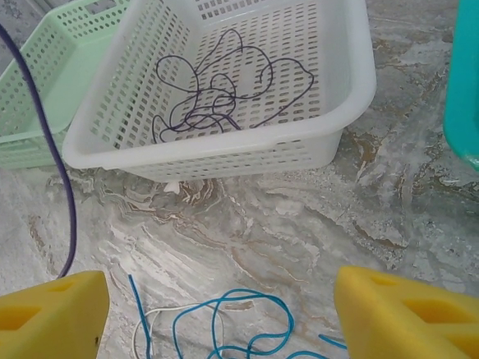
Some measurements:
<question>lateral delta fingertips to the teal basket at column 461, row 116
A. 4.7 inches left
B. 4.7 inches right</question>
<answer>B. 4.7 inches right</answer>
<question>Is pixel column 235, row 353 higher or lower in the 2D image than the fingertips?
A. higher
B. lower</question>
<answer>B. lower</answer>
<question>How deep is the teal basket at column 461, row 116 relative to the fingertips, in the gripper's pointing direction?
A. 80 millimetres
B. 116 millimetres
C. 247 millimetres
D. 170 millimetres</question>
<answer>A. 80 millimetres</answer>
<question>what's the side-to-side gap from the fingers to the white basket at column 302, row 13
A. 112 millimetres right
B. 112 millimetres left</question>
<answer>A. 112 millimetres right</answer>
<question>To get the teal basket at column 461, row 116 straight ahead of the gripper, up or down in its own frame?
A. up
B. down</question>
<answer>A. up</answer>
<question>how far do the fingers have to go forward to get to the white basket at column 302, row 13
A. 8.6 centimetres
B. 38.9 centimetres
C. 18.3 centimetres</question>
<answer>B. 38.9 centimetres</answer>
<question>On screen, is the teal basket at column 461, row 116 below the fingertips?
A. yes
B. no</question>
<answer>B. no</answer>
